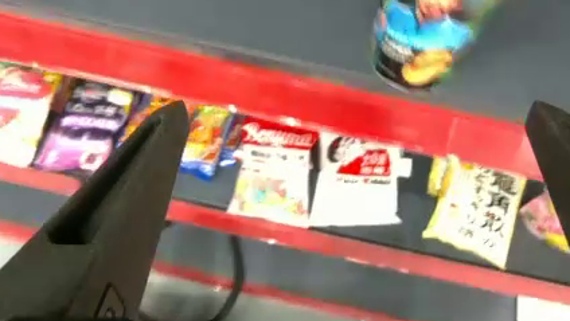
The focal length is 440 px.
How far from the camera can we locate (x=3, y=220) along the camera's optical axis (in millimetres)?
1126

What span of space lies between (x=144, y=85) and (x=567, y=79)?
12.89 inches

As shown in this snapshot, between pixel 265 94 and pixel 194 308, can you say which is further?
pixel 194 308

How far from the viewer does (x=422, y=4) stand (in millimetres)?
244

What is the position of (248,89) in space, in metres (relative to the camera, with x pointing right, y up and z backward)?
(-0.027, 0.054, -0.339)

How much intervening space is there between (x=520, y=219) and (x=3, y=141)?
0.838m

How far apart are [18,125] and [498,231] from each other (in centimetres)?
78.1

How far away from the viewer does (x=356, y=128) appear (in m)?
0.338

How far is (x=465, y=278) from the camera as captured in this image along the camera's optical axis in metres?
0.686

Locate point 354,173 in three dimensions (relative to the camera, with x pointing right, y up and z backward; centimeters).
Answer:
(11.0, -2.2, -68.9)

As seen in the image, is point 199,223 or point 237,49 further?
point 199,223

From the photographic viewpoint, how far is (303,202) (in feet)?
2.281

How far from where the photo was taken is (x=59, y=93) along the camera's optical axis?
0.771 metres

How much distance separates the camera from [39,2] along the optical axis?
1.143ft

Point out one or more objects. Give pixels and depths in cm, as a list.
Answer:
- red rail (295,92): 33.1 cm

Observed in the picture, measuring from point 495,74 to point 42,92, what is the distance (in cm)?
71.1

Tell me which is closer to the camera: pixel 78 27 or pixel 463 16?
pixel 463 16

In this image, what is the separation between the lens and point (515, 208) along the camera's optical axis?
67.8 cm
